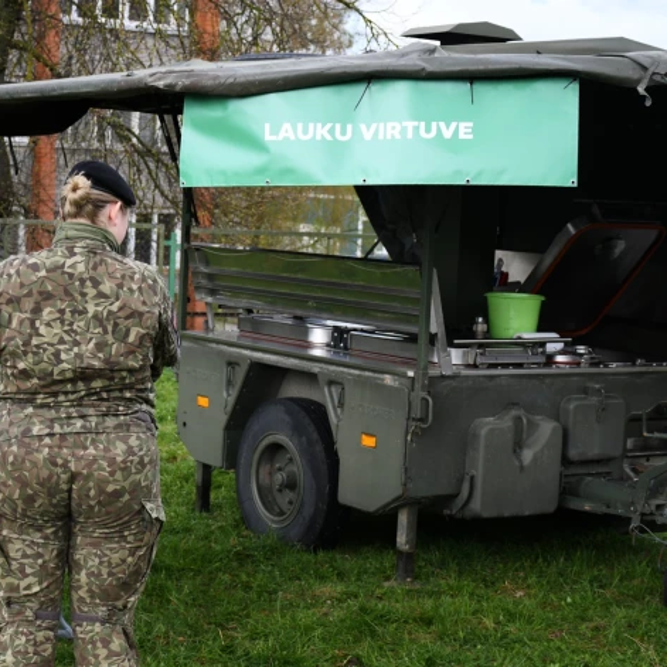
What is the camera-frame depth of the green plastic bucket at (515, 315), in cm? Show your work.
Edge pixels: (486, 298), (544, 298)
True span across the line of sight ≈ 28.5 cm
Span in pixels = 544 - 486 = 58 px
Focal length ≈ 1350 px
Depth = focal length · true span / span in pixels = 1350 · 28.5 / 58 = 663.4 cm
